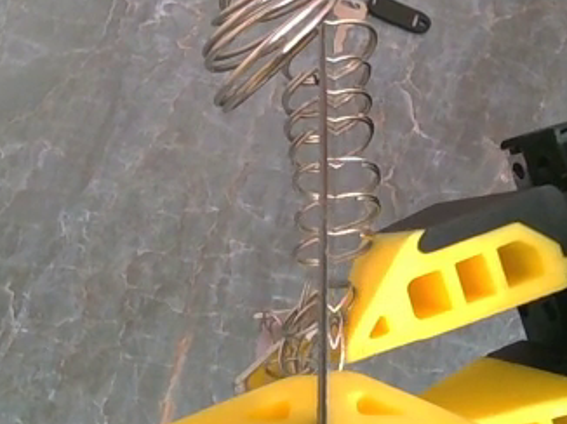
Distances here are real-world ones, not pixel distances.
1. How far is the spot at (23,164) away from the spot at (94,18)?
about 11.5 centimeters
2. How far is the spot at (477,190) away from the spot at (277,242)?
about 13.8 centimeters
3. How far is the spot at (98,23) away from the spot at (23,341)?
about 20.9 centimeters
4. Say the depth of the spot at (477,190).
about 44.1 centimeters
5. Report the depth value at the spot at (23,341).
about 36.2 centimeters
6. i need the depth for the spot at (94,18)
about 44.9 centimeters
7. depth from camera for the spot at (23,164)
about 40.1 centimeters
